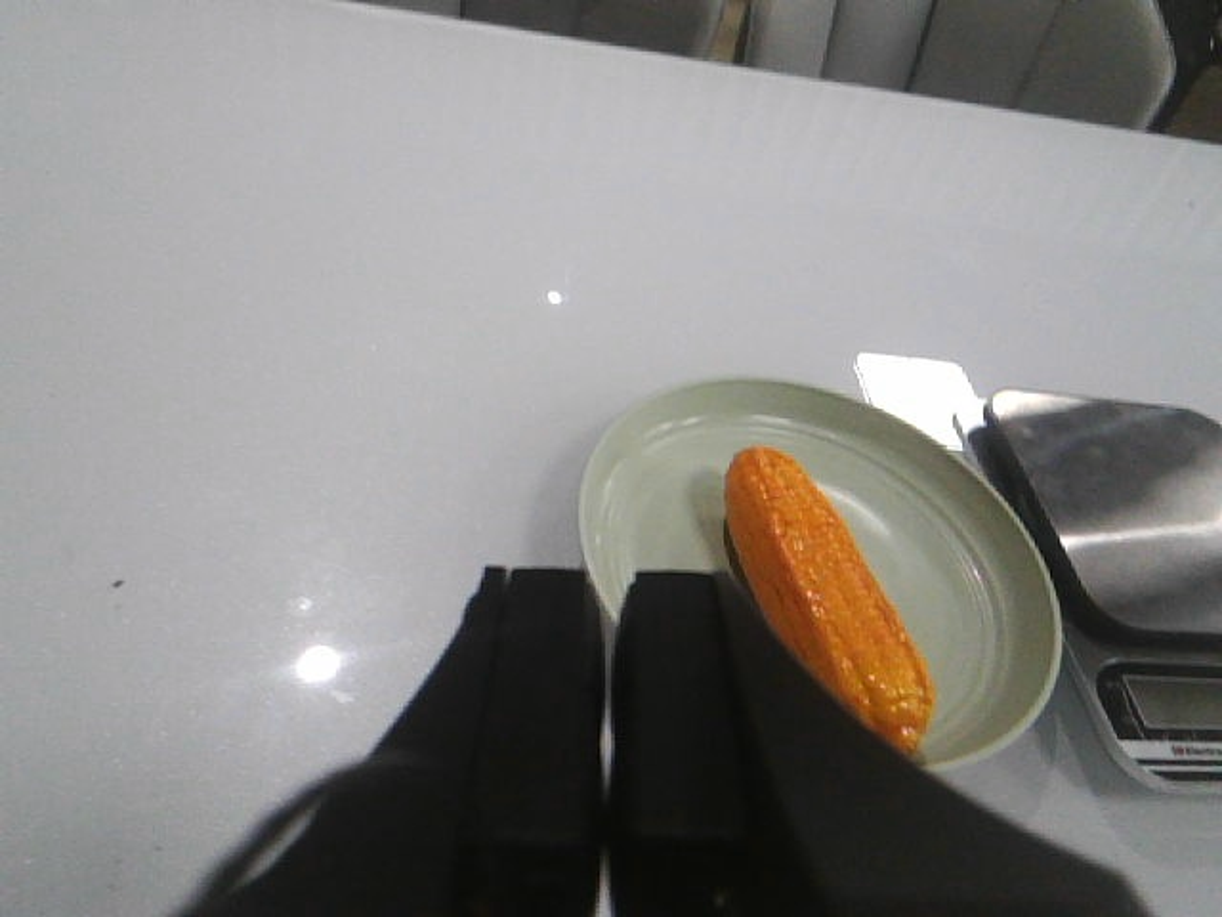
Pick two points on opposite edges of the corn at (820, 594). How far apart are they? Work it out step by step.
Actual size: about 13.3 cm
Opposite edges: (739, 455), (911, 751)
Size in pixels = sqrt((911 - 739)^2 + (751 - 455)^2) = 342 px
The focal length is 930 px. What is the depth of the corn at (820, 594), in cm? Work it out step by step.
Distance = focal length * actual size / size in pixels = 930 * 13.3 / 342 = 36.2 cm
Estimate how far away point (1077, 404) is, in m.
0.468
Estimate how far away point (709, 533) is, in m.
0.400
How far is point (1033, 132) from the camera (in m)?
0.830
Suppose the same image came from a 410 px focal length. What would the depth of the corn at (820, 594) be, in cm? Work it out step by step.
Distance = focal length * actual size / size in pixels = 410 * 13.3 / 342 = 15.9 cm
